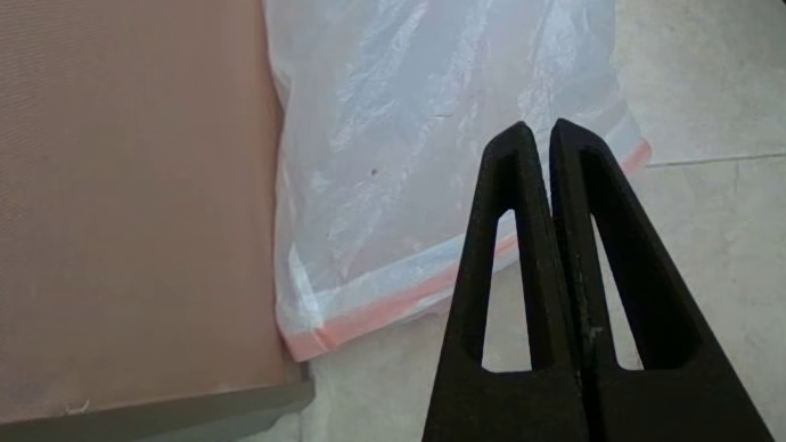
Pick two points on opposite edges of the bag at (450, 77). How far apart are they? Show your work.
Real span ≈ 26.8 cm
Opposite edges: (277, 87), (611, 69)
Apparent span = sqrt((611 - 277)^2 + (87 - 69)^2) = 334 px
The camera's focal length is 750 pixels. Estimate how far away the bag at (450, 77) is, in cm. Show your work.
Depth = focal length * real span / apparent span = 750 * 26.8 / 334 = 60.2 cm
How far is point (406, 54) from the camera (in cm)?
58.0
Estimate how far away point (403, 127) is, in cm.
58.0
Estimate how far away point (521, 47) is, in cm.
58.3
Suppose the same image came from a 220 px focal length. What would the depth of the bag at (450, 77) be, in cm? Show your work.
Depth = focal length * real span / apparent span = 220 * 26.8 / 334 = 17.7 cm
